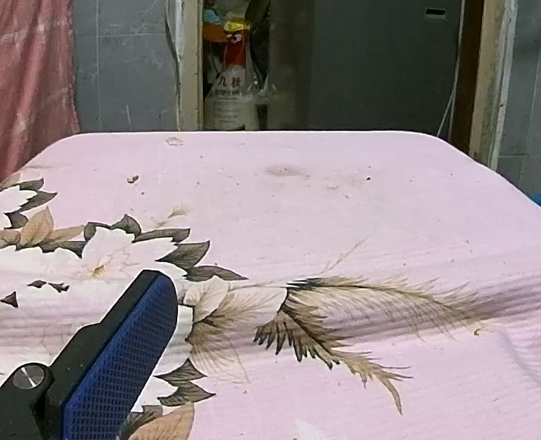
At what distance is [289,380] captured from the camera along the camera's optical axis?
21.3 centimetres

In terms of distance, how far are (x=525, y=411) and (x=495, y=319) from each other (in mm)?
78

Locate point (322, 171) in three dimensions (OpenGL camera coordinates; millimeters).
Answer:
(47, 44, -425)

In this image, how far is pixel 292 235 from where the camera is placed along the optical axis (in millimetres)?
310

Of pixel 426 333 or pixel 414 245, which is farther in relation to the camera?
pixel 414 245

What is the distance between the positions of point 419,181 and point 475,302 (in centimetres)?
17.5

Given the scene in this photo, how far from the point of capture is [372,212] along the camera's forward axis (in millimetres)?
344

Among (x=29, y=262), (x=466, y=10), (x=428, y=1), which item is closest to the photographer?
(x=29, y=262)

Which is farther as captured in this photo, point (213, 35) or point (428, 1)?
point (213, 35)

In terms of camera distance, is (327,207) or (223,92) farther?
(223,92)

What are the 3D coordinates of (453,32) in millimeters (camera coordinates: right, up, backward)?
(572, 591, -1335)

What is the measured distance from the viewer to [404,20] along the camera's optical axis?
1.289 metres

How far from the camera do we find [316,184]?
1.308 ft

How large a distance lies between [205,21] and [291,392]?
1.648 metres

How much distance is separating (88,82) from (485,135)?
0.937 metres

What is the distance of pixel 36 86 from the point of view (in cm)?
56.4

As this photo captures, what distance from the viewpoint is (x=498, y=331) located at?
0.790ft

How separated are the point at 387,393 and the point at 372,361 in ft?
0.085

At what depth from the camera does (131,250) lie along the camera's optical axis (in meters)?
0.292

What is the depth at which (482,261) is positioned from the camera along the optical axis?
0.880 feet

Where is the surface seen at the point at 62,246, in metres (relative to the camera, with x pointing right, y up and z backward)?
(-0.136, -0.022, -0.289)

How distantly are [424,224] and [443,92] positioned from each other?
1.244 m

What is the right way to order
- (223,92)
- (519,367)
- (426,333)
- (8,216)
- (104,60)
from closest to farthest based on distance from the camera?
(519,367) → (426,333) → (8,216) → (104,60) → (223,92)
